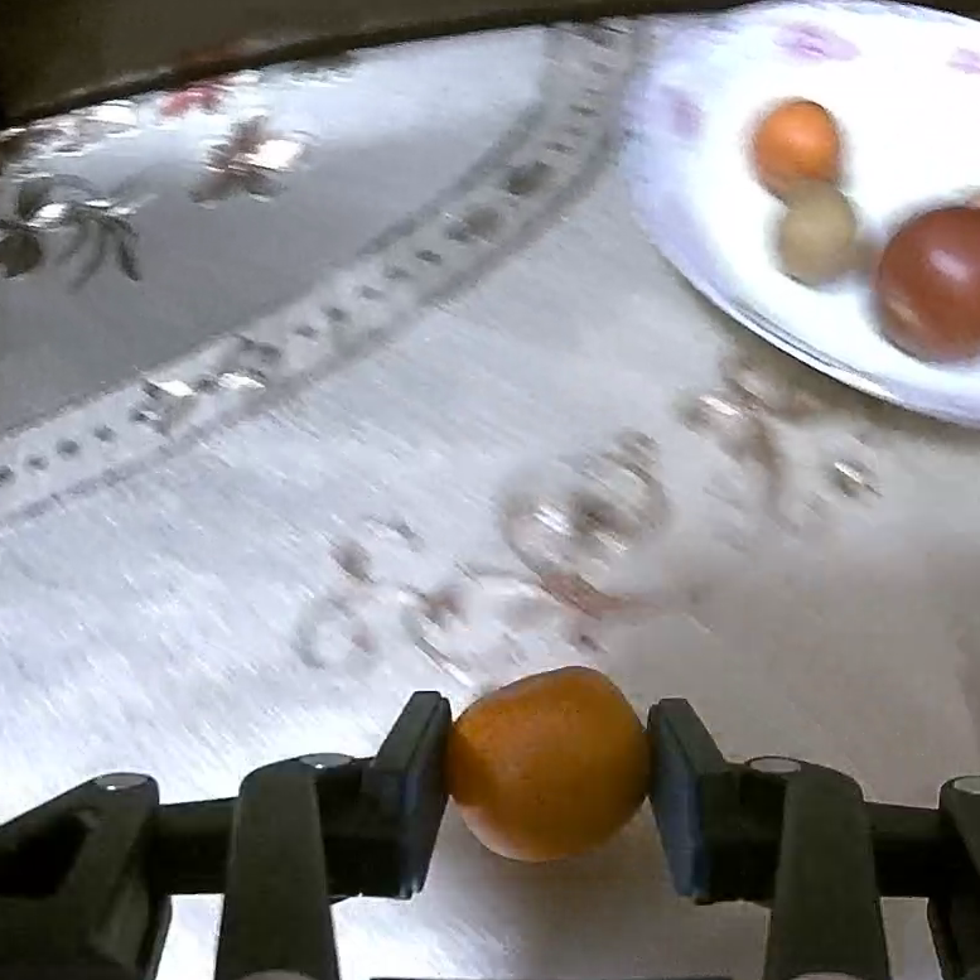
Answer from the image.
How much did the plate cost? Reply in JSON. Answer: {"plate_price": null, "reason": "The price can't be told from the photo."}
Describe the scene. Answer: A black two-fingered gripper holds a round orange fruit above a pale, patterned tablecloth. At the upper right, a white plate with faint pinkish markings holds a small orange ball-like item, a beige one and a larger reddish-brown one. Parts of the picture are blurred.
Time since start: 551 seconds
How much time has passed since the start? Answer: 551 seconds
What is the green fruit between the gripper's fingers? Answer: The fruit between the gripper's fingers is orange, not green.
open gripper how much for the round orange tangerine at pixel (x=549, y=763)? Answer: 3.1 cm
